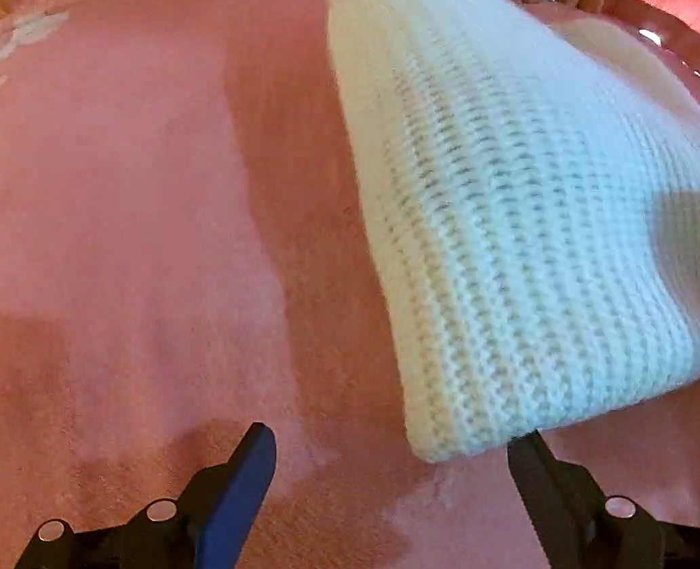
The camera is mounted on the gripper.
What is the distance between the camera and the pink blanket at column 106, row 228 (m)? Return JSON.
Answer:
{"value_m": 0.16}
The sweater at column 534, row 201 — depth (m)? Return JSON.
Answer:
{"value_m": 0.10}
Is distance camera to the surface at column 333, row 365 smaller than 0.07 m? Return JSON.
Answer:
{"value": false}
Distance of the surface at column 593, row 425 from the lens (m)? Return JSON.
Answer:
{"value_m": 0.14}
